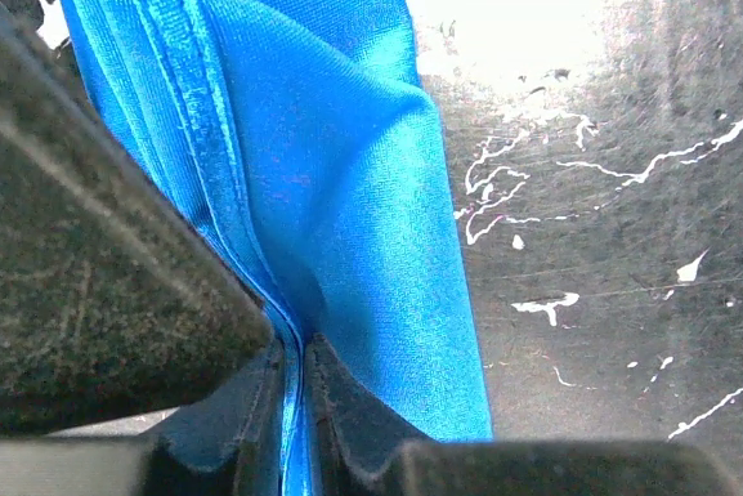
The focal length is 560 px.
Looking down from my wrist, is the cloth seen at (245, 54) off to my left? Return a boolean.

true

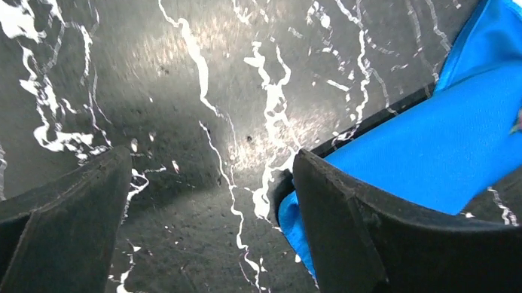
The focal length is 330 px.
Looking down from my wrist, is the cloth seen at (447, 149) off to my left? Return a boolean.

false

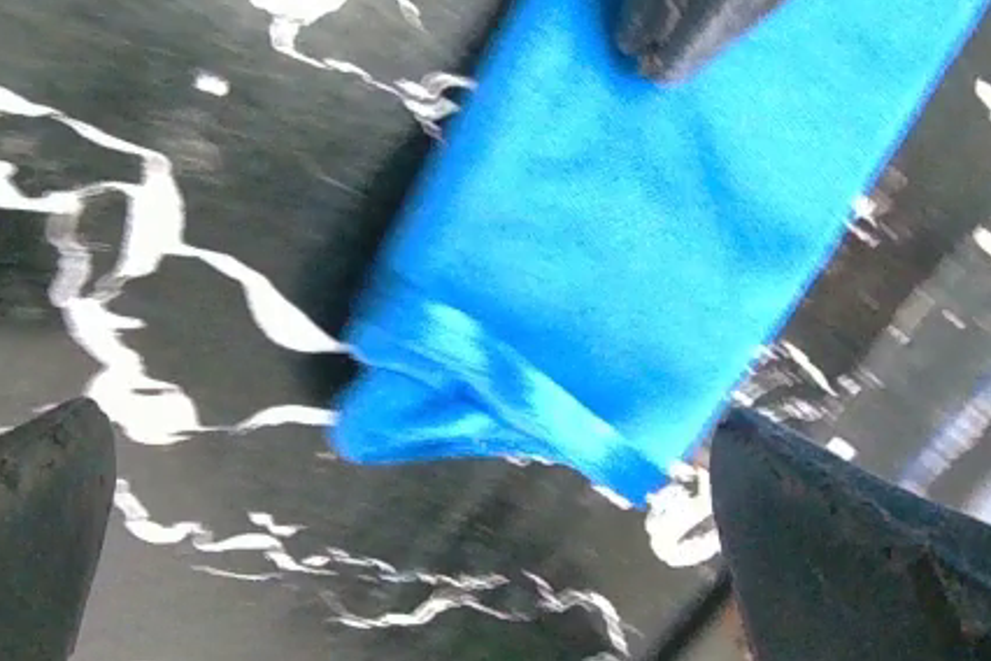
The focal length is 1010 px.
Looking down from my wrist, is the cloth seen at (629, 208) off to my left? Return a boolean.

false

